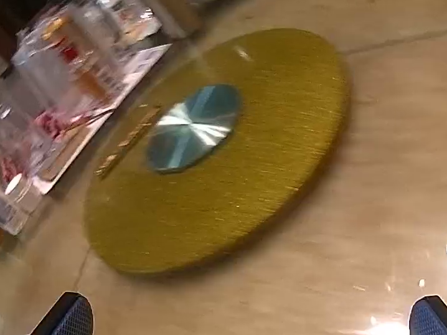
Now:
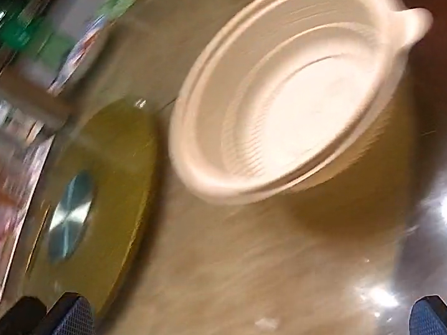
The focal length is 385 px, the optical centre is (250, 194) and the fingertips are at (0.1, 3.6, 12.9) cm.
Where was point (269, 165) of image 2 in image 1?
out of view
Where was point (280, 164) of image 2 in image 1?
out of view
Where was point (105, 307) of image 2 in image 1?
[237, 240]
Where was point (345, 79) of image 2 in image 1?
out of view
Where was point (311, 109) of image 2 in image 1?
out of view
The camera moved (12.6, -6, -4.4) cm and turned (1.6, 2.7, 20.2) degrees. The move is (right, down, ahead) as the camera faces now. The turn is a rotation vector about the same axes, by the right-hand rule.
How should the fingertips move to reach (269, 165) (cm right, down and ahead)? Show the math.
In image 1: out of view, so can't triangulate
Depth ≈ 23.5 cm
Right of the camera = (x - centre x) * depth / focal length = (269 - 250) * 23.5 / 385 = 1.2 cm
Down from the camera = (y - centre y) * depth / focal length = (165 - 194) * 23.5 / 385 = -1.8 cm
From the fingertips = (right, down, depth) - fingertips = (1.2, -1.8, 23.5) - (0.1, 3.6, 12.9) = (1.1, -5.4, 10.6) cm
Would closing now pinch that exact spot? no
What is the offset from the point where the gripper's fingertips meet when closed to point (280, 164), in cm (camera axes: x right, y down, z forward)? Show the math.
In image 1: out of view, so can't triangulate
Depth ≈ 23.1 cm
Right of the camera = (x - centre x) * depth / focal length = (280 - 250) * 23.1 / 385 = 1.8 cm
Down from the camera = (y - centre y) * depth / focal length = (164 - 194) * 23.1 / 385 = -1.8 cm
From the fingertips = (right, down, depth) - fingertips = (1.8, -1.8, 23.1) - (0.1, 3.6, 12.9) = (1.7, -5.4, 10.2) cm
Would closing now pinch that exact spot? no
